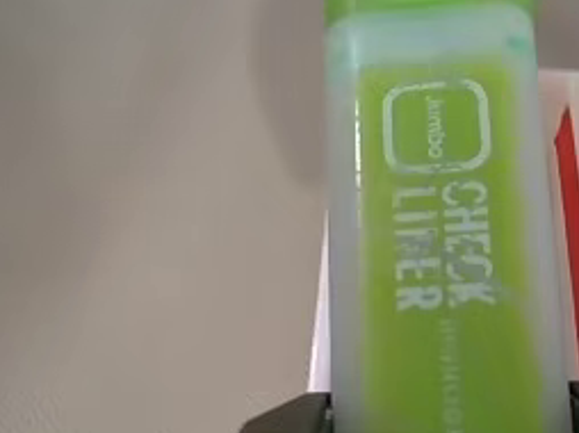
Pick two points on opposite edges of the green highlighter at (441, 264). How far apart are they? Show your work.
Actual span ~ 2.4 cm
Opposite edges: (337, 268), (553, 261)
Span in pixels = sqrt((553 - 337)**2 + (268 - 261)**2) = 216 px
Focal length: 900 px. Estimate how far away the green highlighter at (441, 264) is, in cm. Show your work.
Distance from the camera = focal length * actual span / span in pixels = 900 * 2.4 / 216 = 10.0 cm
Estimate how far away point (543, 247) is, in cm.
9.9
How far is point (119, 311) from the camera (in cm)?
14.7
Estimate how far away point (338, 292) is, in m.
0.099
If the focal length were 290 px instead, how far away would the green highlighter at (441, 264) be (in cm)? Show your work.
Distance from the camera = focal length * actual span / span in pixels = 290 * 2.4 / 216 = 3.2 cm
